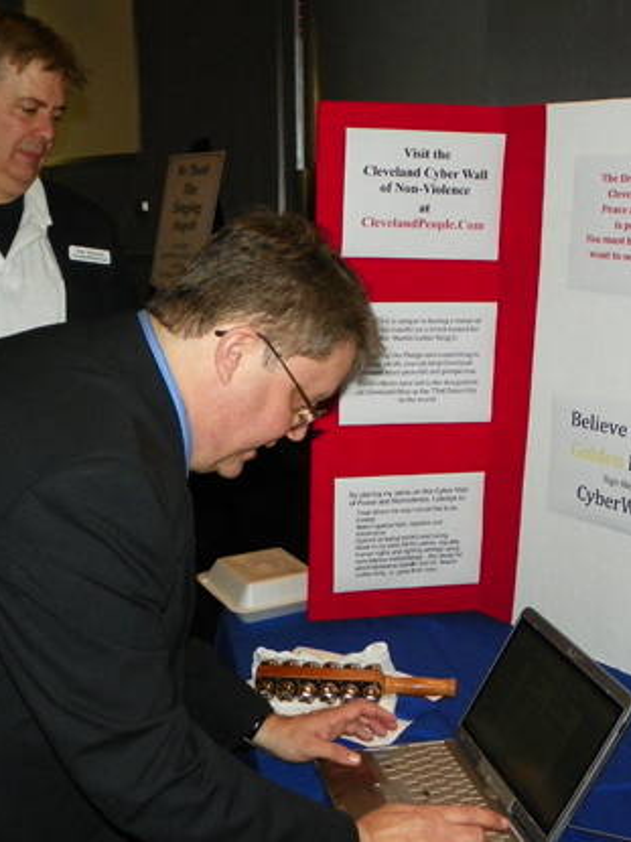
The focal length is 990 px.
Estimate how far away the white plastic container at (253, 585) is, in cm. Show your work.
Edges: (201, 585), (306, 565)
Physical size: about 18.9 cm
Size in pixels = sqrt((306 - 201)^2 + (585 - 565)^2) = 107 px
Depth = focal length * physical size / size in pixels = 990 * 18.9 / 107 = 174.9 cm
